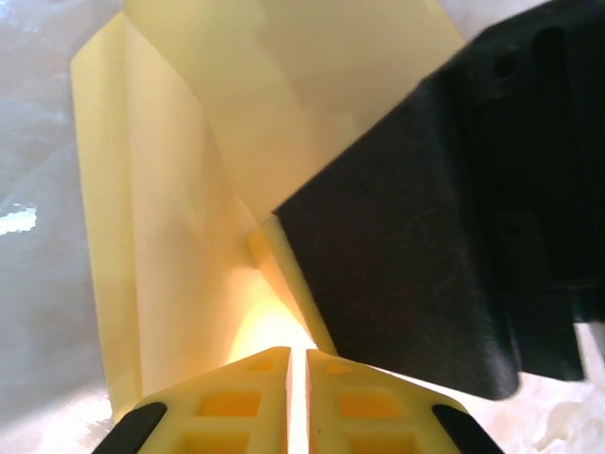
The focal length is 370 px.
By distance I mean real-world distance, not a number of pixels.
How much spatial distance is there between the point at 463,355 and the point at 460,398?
13.2cm

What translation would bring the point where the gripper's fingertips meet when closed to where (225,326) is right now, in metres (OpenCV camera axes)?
(-0.022, -0.005, 0.019)

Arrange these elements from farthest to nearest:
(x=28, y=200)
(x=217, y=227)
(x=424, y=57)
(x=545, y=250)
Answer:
(x=424, y=57), (x=217, y=227), (x=28, y=200), (x=545, y=250)

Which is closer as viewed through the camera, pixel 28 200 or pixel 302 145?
pixel 28 200

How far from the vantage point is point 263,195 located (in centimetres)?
11.2

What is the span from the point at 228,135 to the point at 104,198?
36 mm

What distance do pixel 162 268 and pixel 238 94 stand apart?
0.05m

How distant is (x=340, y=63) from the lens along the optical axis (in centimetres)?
11.7

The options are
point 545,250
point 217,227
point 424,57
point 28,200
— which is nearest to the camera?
point 545,250

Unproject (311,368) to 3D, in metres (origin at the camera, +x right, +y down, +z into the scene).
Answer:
(0.003, 0.029, 0.079)

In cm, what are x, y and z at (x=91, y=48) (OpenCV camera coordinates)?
(-4.8, -4.3, 8.7)

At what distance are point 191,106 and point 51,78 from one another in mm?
32

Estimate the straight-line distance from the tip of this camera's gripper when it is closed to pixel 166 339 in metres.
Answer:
0.04

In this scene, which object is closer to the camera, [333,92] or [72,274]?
[72,274]

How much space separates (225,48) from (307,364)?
84 mm

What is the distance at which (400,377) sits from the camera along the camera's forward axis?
0.07 m

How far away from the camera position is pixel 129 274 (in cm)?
9.8

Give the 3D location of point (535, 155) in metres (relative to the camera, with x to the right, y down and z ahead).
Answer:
(0.032, -0.010, 0.049)

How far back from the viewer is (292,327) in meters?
0.12

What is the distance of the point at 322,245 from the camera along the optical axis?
69 millimetres

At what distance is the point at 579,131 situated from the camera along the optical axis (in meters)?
0.04

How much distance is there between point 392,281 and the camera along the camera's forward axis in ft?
0.21

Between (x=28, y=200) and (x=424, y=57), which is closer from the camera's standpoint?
(x=28, y=200)

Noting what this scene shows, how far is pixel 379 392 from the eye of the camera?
7.1 cm

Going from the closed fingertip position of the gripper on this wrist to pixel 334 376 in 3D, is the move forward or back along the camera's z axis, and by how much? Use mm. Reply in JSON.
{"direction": "back", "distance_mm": 19}

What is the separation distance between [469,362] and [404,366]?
0.01 metres

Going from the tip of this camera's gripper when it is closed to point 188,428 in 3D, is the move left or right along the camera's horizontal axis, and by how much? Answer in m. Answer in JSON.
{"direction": "left", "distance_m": 0.018}
